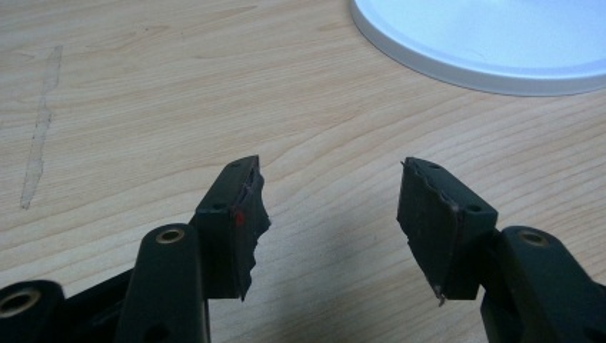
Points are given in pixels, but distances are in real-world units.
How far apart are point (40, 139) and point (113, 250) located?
99 millimetres

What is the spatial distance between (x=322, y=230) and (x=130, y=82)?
167 millimetres

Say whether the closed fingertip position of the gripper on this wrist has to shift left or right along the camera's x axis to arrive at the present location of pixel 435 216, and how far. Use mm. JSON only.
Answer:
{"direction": "right", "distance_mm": 25}

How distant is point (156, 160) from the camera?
169mm

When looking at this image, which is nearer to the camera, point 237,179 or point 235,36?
point 237,179

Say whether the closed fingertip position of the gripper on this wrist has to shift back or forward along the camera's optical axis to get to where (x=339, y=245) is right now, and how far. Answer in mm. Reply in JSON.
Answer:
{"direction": "forward", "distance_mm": 22}

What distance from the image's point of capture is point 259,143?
0.17 metres

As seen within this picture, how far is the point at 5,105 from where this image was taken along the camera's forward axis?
0.662 feet

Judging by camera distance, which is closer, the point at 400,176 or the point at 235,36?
the point at 400,176

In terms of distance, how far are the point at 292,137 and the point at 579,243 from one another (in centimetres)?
13.9

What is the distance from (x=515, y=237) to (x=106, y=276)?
0.15 metres

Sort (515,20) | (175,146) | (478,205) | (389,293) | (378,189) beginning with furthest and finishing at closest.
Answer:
(515,20) > (175,146) > (378,189) > (389,293) > (478,205)

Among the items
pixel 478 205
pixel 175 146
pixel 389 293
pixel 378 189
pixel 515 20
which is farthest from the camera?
pixel 515 20

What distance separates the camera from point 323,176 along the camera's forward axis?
0.514 feet

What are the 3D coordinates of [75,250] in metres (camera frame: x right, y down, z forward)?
(-0.105, 0.036, 0.141)

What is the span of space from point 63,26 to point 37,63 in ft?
0.16

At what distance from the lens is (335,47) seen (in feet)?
0.71

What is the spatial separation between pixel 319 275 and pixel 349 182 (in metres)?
0.05

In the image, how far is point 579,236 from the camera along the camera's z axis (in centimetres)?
13.1

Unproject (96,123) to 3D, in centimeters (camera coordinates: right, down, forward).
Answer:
(-12.6, -2.9, 18.8)

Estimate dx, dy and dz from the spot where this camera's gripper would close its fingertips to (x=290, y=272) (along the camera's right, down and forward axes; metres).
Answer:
(-0.015, 0.035, 0.017)

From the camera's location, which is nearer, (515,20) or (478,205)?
(478,205)

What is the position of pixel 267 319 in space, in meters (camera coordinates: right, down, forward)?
(-0.014, 0.058, 0.121)

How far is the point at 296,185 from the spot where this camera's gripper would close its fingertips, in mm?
43

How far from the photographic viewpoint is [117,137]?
0.18 m

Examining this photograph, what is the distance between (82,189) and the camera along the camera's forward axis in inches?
6.32

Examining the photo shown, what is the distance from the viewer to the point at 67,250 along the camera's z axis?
5.57 inches
